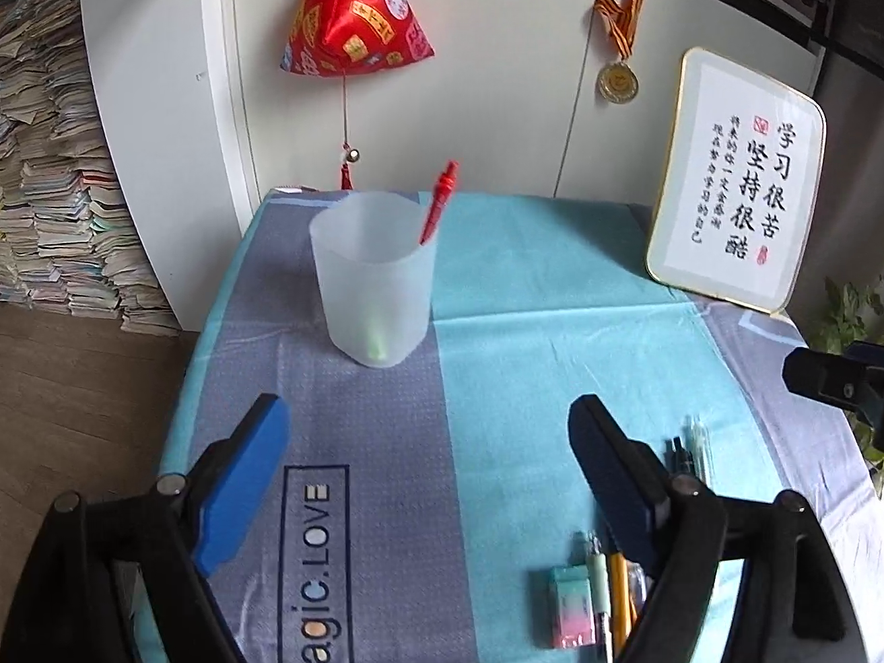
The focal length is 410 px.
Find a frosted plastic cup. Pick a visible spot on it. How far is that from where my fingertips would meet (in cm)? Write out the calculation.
Where the fingertips would meet: at (433, 398), depth ≈ 13.1 cm
Frosted plastic cup: at (373, 271), depth ≈ 22.0 cm
Ahead = object depth − fingertip depth = 22.0 − 13.1 = 8.9 cm
Right of the fingertips ≈ -3.3 cm
Down from the fingertips ≈ -4.5 cm
Distance = √(ahead² + right² + down²) = √(8.9² + (-3.3)² + (-4.5)²) = 10.5 cm
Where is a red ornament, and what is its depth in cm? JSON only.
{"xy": [355, 25], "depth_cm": 36.8}
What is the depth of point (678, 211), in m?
0.34
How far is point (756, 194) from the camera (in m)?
0.32
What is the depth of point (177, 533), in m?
0.06
